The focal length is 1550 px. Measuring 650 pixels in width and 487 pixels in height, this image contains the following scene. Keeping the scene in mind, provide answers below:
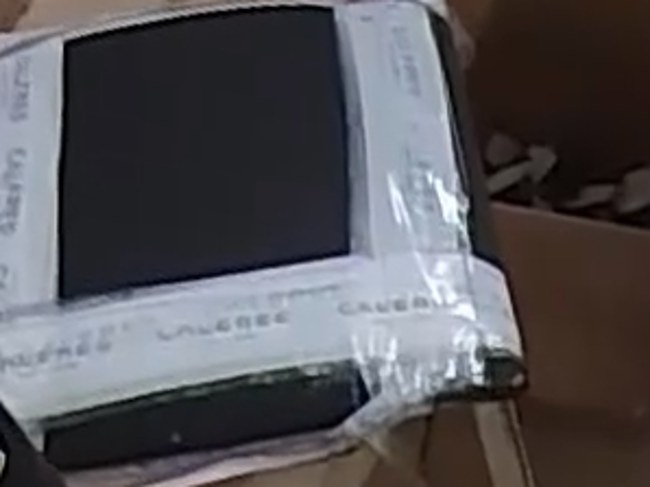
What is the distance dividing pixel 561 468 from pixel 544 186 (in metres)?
0.289

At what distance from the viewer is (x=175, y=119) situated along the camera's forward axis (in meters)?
1.049

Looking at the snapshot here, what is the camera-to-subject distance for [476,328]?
81.3 centimetres

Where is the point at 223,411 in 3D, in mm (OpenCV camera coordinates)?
(-52, 86, 813)

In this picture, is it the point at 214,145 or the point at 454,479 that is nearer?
the point at 214,145

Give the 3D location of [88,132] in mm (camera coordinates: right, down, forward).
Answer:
(-158, -75, 1056)

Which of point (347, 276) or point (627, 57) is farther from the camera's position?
point (627, 57)

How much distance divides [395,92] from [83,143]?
220 millimetres

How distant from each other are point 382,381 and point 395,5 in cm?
30.1

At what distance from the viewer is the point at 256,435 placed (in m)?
0.815

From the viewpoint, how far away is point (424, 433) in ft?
4.487

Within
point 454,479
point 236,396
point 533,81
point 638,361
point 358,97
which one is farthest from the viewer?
point 533,81

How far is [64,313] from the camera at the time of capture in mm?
834

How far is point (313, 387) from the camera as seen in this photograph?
798 millimetres

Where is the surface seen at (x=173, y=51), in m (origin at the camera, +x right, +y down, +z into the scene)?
(-0.101, -0.129, 1.046)

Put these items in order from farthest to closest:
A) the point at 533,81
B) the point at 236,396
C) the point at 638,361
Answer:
the point at 533,81
the point at 638,361
the point at 236,396

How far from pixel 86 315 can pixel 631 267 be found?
1.773 ft

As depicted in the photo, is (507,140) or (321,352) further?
(507,140)

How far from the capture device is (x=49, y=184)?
0.918 m

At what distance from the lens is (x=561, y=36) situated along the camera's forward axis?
1517 mm

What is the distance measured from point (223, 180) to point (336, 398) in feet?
0.927

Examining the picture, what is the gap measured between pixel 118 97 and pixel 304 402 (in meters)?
0.335

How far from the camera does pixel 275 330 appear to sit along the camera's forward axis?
32.45 inches
